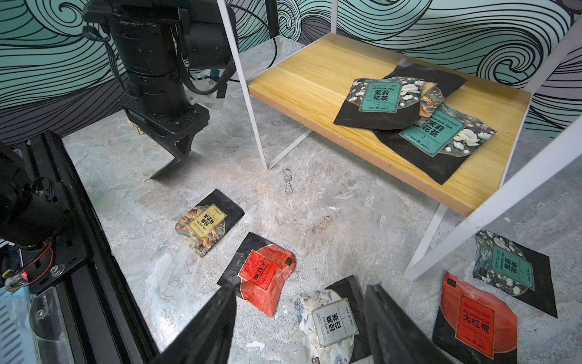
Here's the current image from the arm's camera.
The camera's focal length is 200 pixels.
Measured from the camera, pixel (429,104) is 0.205 m away.
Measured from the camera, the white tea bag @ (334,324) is 0.248 m away.
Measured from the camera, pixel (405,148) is 0.188 m away.
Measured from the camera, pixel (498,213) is 0.138 m away.
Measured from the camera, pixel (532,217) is 0.317 m away.
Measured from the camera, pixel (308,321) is 0.251 m away.
